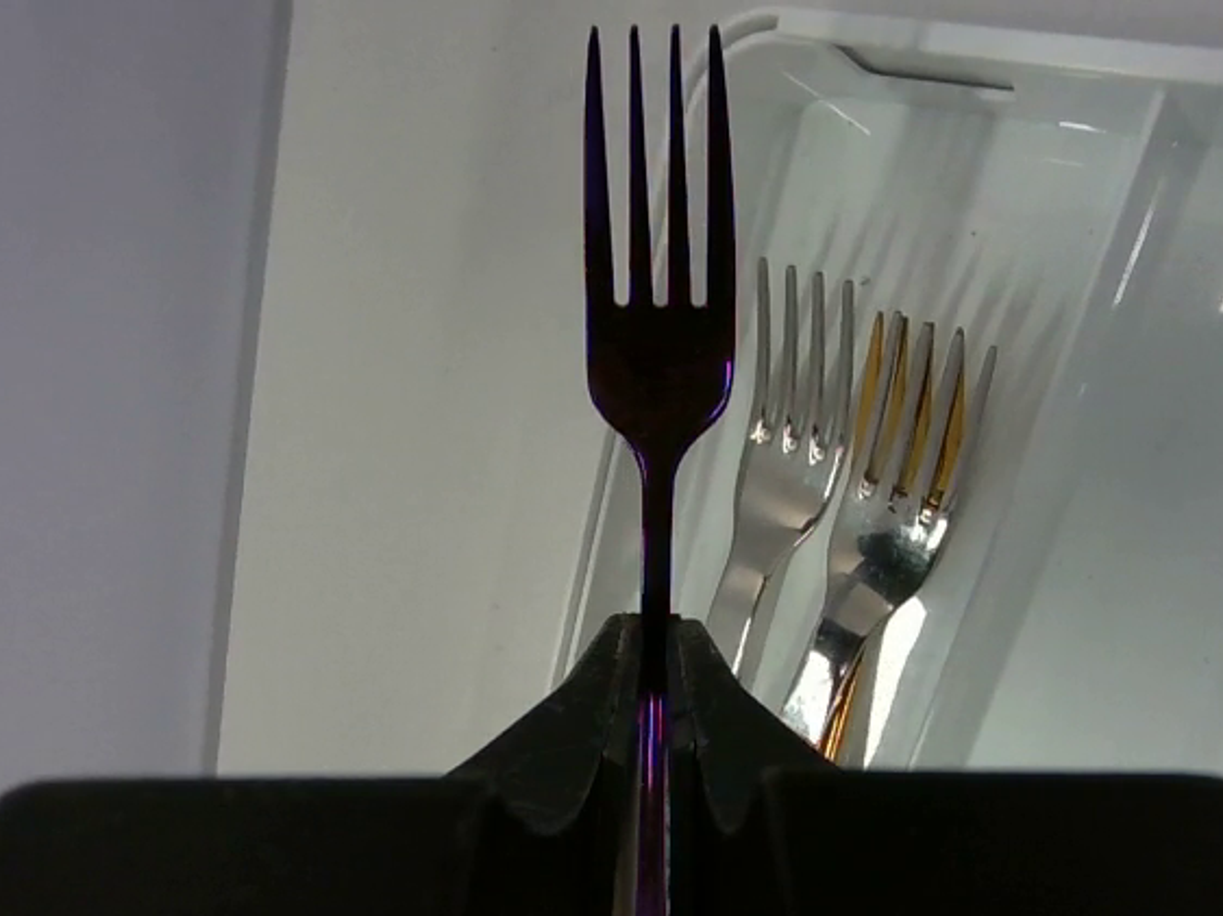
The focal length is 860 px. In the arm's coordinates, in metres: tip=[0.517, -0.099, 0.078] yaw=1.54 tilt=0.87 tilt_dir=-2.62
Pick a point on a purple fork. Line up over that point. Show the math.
Purple fork: at (658, 329)
Going straight down, the gripper lands at: (805, 572)
Error right in the picture ≈ 0.004 m
Error up in the picture ≈ 0.052 m
Picture right, in the arm's axes = (cos(yaw), sin(yaw)) = (cos(1.54), sin(1.54)) = (0.031, 1.000)
Picture up, in the arm's axes = (-sin(yaw), cos(yaw)) = (-1.000, 0.031)
Move = error right × picture right + error up × picture up = 0.004 × (0.031, 1.000) + 0.052 × (-1.000, 0.031) = (-0.052, 0.006) m
Goal = tip + move = (0.517, -0.099) + (-0.052, 0.006) = (0.465, -0.093) m
Length of the move = √((-0.052)² + 0.006²) = 0.052 m
Lined up to begin with (within 0.02 m)? 0.052 ≥ 0.02, so no
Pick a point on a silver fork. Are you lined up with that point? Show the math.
Silver fork: at (791, 468)
Going straight down, the gripper lands at: (805, 572)
Error right in the picture ≈ -0.003 m
Error up in the picture ≈ 0.024 m
Picture right, in the arm's axes = (cos(yaw), sin(yaw)) = (cos(1.54), sin(1.54)) = (0.031, 1.000)
Picture up, in the arm's axes = (-sin(yaw), cos(yaw)) = (-1.000, 0.031)
Move = error right × picture right + error up × picture up = -0.003 × (0.031, 1.000) + 0.024 × (-1.000, 0.031) = (-0.024, -0.002) m
Goal = tip + move = (0.517, -0.099) + (-0.024, -0.002) = (0.493, -0.101) m
Length of the move = √((-0.024)² + (-0.002)²) = 0.024 m
Lined up (within 0.02 m)? 0.024 ≥ 0.02, so no
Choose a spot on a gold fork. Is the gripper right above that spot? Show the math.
Gold fork: at (906, 458)
Going straight down, the gripper lands at: (805, 572)
Error right in the picture ≈ 0.024 m
Error up in the picture ≈ 0.028 m
Picture right, in the arm's axes = (cos(yaw), sin(yaw)) = (cos(1.54), sin(1.54)) = (0.031, 1.000)
Picture up, in the arm's axes = (-sin(yaw), cos(yaw)) = (-1.000, 0.031)
Move = error right × picture right + error up × picture up = 0.024 × (0.031, 1.000) + 0.028 × (-1.000, 0.031) = (-0.027, 0.025) m
Goal = tip + move = (0.517, -0.099) + (-0.027, 0.025) = (0.490, -0.074) m
Length of the move = √((-0.027)² + 0.025²) = 0.037 m
Lined up (within 0.02 m)? 0.037 ≥ 0.02, so no
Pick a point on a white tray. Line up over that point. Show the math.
White tray: at (923, 48)
Going straight down, the gripper lands at: (805, 572)
Error right in the picture ≈ 0.029 m
Error up in the picture ≈ 0.107 m
Picture right, in the arm's axes = (cos(yaw), sin(yaw)) = (cos(1.54), sin(1.54)) = (0.031, 1.000)
Picture up, in the arm's axes = (-sin(yaw), cos(yaw)) = (-1.000, 0.031)
Move = error right × picture right + error up × picture up = 0.029 × (0.031, 1.000) + 0.107 × (-1.000, 0.031) = (-0.106, 0.032) m
Goal = tip + move = (0.517, -0.099) + (-0.106, 0.032) = (0.411, -0.067) m
Length of the move = √((-0.106)² + 0.032²) = 0.111 m
Lined up to begin with (within 0.02 m)? 0.111 ≥ 0.02, so no
